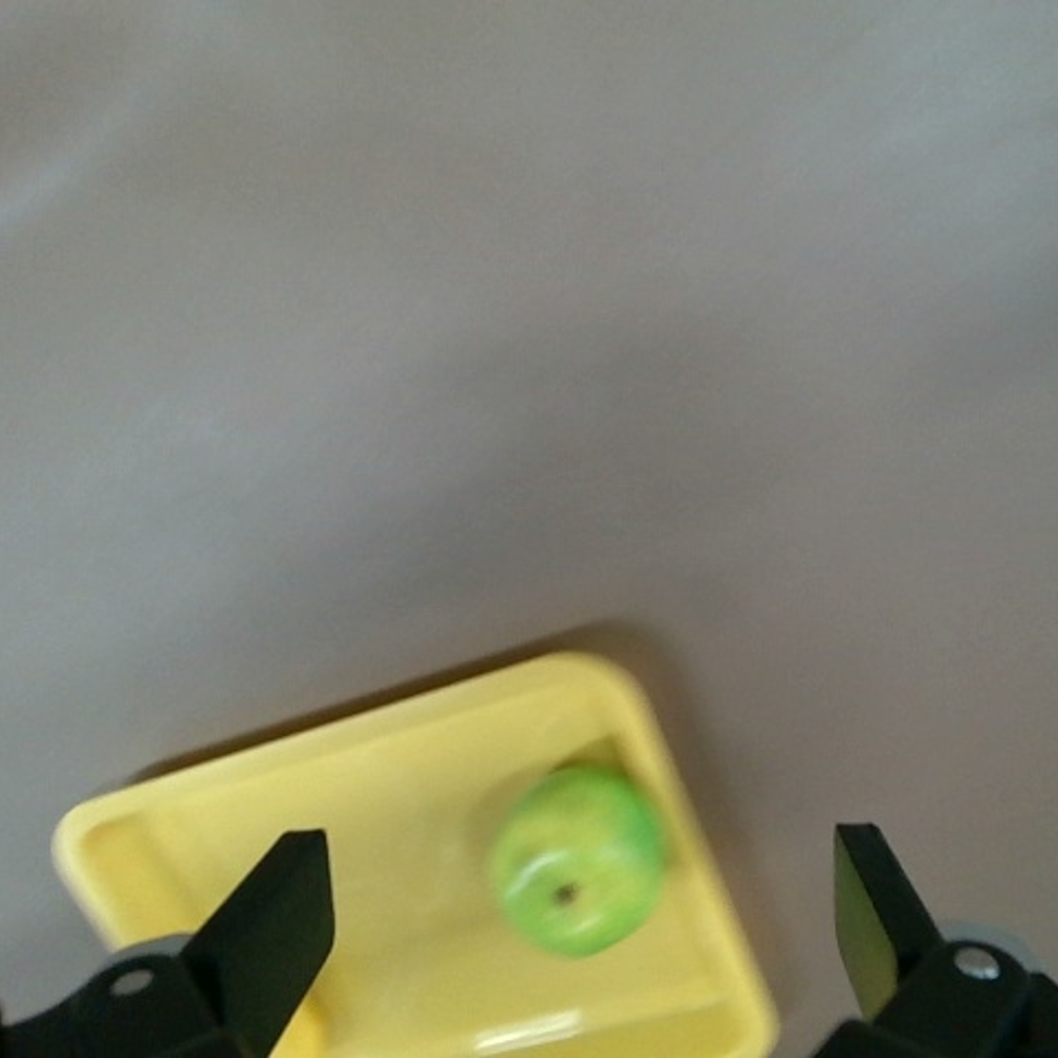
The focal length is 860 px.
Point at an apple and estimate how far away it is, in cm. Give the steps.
Location: (576, 860)
Edge pixels: (514, 929), (645, 798)
Size in pixels = sqrt((645 - 514)^2 + (929 - 798)^2) = 185 px
Real size: about 8.3 cm
Depth = focal length * real size / size in pixels = 860 * 8.3 / 185 = 38.6 cm
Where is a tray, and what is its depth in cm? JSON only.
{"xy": [351, 805], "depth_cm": 45.1}
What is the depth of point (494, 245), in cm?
36.8
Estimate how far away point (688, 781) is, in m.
0.440
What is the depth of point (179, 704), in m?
0.451
